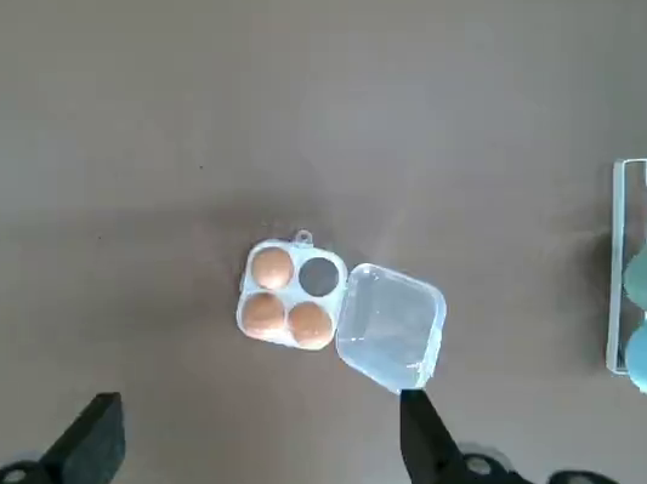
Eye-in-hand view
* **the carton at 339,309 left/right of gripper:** right
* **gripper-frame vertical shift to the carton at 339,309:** 0.06 m down
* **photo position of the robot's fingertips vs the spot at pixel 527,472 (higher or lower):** higher
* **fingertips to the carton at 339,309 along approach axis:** 0.30 m
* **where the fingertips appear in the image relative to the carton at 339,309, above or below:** below
